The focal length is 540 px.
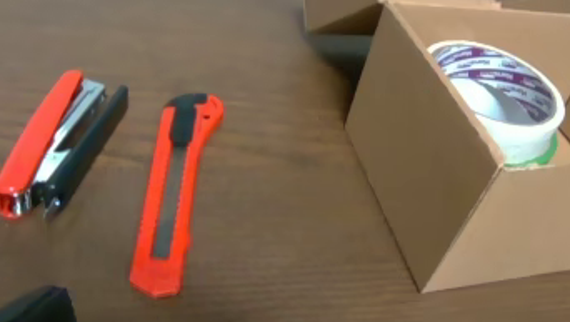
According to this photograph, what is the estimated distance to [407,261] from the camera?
11.75 inches

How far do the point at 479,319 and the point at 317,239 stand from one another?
0.095 m

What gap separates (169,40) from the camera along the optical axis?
41.0cm

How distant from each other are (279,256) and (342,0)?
17.8 cm

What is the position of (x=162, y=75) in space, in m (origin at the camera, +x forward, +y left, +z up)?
(0.379, 0.084, 0.059)

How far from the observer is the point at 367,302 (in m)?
0.277

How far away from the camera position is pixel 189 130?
33.2 cm

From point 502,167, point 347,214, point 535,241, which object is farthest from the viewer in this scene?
point 347,214

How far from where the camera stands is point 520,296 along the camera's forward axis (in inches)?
11.71

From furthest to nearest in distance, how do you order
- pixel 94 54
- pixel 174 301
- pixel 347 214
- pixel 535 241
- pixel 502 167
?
1. pixel 94 54
2. pixel 347 214
3. pixel 535 241
4. pixel 174 301
5. pixel 502 167

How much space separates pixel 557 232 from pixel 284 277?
14.6 centimetres

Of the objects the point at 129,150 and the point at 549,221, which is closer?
the point at 549,221

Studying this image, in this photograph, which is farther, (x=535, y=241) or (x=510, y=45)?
(x=510, y=45)

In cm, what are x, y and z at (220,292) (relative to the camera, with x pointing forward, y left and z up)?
(26.7, 3.0, -6.3)

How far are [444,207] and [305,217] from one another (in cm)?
8.2

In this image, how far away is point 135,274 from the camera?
258 mm

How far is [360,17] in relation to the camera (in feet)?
1.137

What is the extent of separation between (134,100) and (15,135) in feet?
0.237

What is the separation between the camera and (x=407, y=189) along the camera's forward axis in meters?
0.294

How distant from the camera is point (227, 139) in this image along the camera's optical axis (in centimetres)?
34.5

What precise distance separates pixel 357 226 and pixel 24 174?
0.575ft

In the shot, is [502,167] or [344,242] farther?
[344,242]

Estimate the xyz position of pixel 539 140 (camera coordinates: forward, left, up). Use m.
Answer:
(0.284, -0.138, 0.011)
